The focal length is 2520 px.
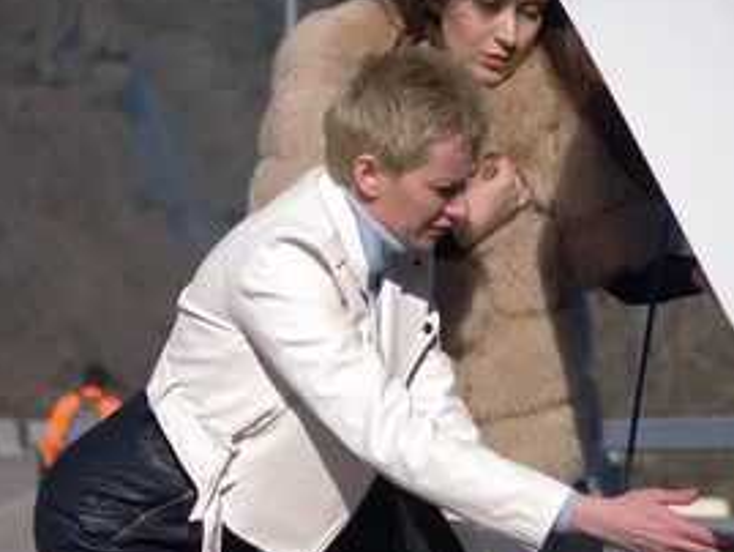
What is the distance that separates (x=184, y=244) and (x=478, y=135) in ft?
193

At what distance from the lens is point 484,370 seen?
13.8ft

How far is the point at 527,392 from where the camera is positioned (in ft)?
13.8

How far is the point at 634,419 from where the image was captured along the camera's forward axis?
4.10 meters

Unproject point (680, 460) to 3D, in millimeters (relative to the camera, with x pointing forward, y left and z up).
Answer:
(13021, -1616, -949)

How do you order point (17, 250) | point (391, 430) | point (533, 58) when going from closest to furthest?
1. point (391, 430)
2. point (533, 58)
3. point (17, 250)

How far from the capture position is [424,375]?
3.92m

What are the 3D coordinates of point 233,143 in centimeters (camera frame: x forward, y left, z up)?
(6607, 350, 347)

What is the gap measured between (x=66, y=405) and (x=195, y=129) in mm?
49624

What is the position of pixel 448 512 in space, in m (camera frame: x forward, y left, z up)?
(3.68, -0.12, -0.34)

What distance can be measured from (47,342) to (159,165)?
9346 mm

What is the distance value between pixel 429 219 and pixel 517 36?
0.57m

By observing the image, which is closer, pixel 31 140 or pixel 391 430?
pixel 391 430

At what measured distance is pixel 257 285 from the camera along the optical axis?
3.64 m

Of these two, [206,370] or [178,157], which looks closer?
[206,370]

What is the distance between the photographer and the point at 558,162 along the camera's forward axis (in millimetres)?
4176

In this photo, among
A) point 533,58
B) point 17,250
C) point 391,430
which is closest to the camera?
point 391,430

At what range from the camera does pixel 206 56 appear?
66.8m

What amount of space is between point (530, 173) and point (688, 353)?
75.7 inches

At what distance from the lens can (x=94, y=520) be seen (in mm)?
3785

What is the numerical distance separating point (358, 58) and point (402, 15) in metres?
0.15

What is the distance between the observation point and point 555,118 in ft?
13.8

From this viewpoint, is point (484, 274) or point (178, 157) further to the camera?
point (178, 157)
